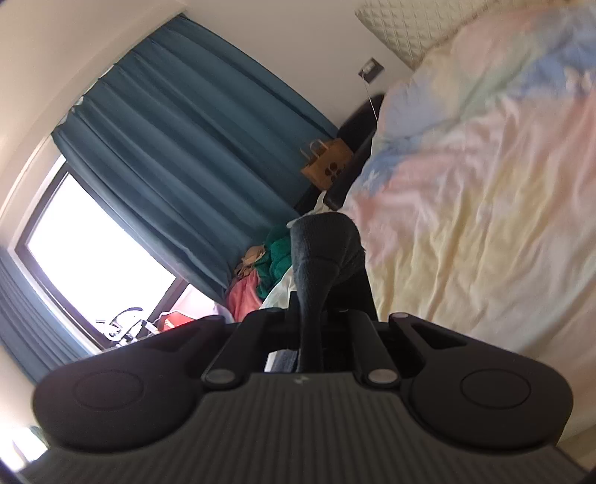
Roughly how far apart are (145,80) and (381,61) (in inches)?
63.55

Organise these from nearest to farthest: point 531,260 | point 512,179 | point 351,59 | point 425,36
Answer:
point 531,260, point 512,179, point 425,36, point 351,59

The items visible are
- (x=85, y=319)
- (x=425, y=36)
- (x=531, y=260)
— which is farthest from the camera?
(x=85, y=319)

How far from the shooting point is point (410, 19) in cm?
78.5

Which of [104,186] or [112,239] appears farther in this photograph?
[112,239]

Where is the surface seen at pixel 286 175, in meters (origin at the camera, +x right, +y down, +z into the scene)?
(-0.112, -0.372, 1.846)

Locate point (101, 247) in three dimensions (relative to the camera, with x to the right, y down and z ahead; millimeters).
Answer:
(-1489, 122, 1657)

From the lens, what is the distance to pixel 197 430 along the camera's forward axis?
38mm

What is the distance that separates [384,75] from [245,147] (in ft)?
3.32

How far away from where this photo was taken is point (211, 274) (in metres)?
1.51

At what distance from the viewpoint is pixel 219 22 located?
5.140 feet

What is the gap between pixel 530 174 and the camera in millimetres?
249

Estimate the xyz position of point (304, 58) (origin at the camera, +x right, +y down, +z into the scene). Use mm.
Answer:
(8, -1095, 1520)

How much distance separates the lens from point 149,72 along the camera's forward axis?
1.57 metres

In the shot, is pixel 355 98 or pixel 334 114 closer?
pixel 355 98

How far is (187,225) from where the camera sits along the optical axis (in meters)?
1.61

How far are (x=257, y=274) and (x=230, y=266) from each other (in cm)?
25.2

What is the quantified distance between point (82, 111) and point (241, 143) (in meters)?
1.29

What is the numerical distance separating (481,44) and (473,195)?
0.40 m

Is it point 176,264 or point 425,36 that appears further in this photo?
point 176,264

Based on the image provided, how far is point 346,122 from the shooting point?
171.9 centimetres

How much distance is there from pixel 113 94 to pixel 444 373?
2260mm

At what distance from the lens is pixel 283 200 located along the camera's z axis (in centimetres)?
176.9
